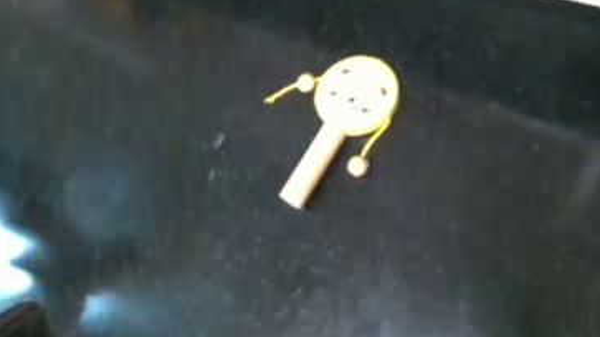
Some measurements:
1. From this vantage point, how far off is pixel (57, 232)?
38.6 cm.
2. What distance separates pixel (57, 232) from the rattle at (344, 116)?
22.1 cm.
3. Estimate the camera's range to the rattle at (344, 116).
32.1 cm.
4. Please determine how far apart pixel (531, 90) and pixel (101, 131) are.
29.4 cm.
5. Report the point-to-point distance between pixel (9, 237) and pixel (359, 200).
26.2 cm.
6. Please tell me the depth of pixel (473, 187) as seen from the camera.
29.8 cm.
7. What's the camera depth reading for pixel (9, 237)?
40.0 cm.
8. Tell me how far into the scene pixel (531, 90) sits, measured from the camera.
30.3 cm.
